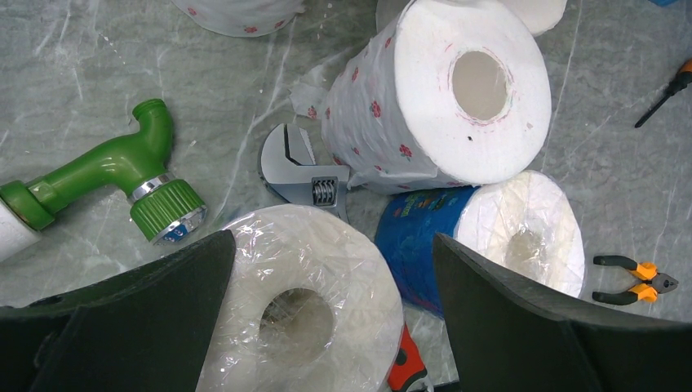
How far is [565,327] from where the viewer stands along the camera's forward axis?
0.204 ft

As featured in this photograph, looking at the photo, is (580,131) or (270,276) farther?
(580,131)

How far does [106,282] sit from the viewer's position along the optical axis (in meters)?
0.088

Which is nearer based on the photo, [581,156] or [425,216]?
[425,216]

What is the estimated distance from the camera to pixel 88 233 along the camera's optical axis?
0.217 metres

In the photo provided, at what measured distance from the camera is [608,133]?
41.6 cm

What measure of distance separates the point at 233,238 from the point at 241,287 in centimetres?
2.1

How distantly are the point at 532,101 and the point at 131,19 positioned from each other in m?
0.261

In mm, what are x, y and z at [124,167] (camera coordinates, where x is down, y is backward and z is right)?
(-18, -203, -128)

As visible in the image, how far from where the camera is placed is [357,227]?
0.940ft

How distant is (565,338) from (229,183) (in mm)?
228

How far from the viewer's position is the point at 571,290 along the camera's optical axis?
229mm

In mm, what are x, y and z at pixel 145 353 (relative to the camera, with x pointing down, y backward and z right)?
(37, -84, -48)

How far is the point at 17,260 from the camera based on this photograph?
0.204 meters

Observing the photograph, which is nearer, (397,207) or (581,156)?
(397,207)

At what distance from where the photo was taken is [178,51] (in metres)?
0.242

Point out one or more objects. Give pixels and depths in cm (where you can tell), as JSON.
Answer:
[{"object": "film-topped roll", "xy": [302, 310]}, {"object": "wrench", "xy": [306, 175], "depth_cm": 25.7}, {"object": "tilted rose-dotted roll", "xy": [432, 90], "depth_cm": 18.1}, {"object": "green pipe fitting", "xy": [106, 175], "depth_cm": 20.1}, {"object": "blue-wrapped roll", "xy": [506, 237], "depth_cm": 21.1}]

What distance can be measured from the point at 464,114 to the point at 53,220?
0.758 feet
